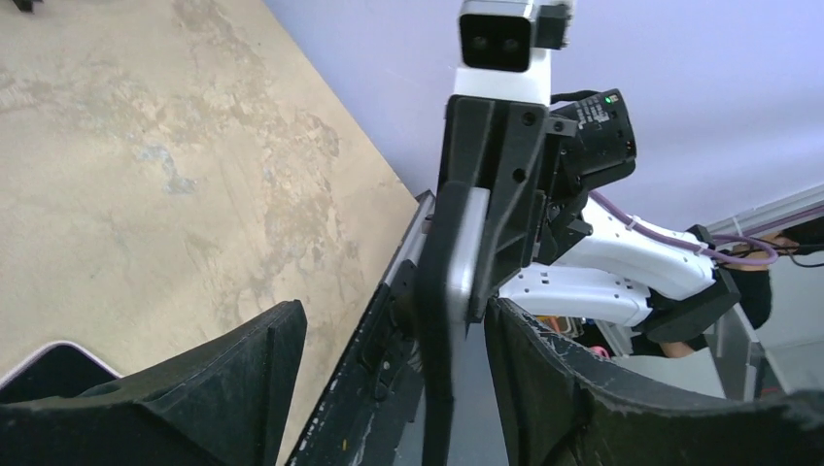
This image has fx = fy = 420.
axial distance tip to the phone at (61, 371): 35 mm.
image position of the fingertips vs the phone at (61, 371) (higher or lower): Higher.
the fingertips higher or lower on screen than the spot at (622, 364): Higher.
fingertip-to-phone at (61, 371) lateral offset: 224 mm left.
